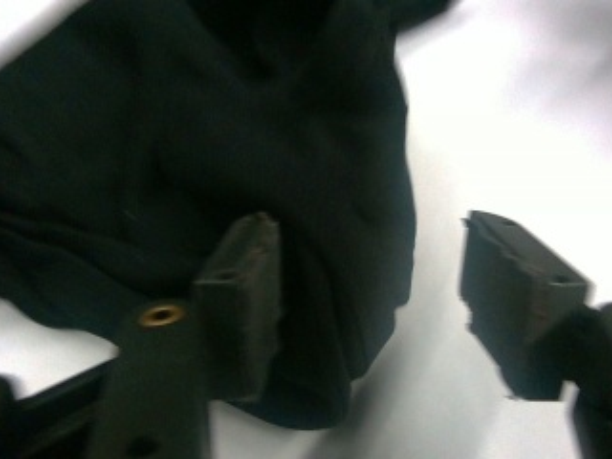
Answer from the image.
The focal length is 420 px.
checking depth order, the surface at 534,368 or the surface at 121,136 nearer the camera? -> Looks like the surface at 534,368.
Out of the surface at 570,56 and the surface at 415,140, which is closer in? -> The surface at 415,140, I think.
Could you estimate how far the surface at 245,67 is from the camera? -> That's 13.9 centimeters.
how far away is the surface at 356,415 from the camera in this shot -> Roughly 12.3 centimeters from the viewpoint.
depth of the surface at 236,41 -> Looks like 14.9 centimeters.
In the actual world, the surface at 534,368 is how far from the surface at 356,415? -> I get 6.4 centimeters.
